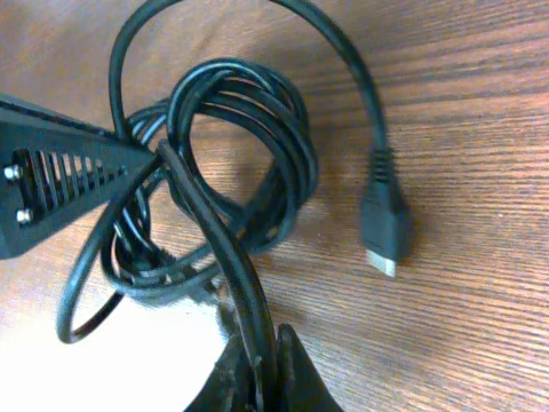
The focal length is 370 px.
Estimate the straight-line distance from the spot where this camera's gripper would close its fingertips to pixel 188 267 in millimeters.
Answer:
79

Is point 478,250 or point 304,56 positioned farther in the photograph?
point 304,56

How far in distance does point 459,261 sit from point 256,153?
4.82 inches

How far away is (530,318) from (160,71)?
11.40 inches

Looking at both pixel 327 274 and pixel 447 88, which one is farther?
pixel 327 274

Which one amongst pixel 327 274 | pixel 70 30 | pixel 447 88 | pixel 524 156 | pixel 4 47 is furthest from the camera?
pixel 4 47

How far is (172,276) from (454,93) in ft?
0.475

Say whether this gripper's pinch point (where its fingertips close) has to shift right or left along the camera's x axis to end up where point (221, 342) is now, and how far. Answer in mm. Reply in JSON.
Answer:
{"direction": "left", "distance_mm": 30}

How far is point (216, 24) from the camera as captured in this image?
26.3 centimetres

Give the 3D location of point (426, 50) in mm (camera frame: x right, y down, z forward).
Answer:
(67, -69, 164)

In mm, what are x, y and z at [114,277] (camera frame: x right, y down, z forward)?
(-76, 34, 176)

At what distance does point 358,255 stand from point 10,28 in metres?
0.725

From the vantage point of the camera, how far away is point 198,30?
0.276m

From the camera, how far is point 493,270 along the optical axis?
0.446ft

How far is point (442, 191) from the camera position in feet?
0.497

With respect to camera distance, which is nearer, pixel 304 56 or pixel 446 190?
pixel 446 190

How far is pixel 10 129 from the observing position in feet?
0.476

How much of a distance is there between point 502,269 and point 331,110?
106 millimetres

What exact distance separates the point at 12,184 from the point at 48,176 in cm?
1.7

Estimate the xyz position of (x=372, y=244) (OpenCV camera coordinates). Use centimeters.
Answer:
(4.2, 1.6, 16.0)

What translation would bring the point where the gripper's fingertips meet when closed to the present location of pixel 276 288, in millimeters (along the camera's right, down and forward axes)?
(2, 9, 100)

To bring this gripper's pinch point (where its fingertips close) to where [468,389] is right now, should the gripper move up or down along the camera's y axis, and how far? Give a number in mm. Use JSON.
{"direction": "down", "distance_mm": 32}

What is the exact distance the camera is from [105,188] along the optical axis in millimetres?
182

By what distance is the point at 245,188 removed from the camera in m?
0.220

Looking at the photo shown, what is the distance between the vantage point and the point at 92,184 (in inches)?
7.12

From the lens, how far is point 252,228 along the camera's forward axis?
0.158 m

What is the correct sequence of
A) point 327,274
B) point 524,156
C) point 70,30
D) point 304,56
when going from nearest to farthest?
1. point 524,156
2. point 327,274
3. point 304,56
4. point 70,30
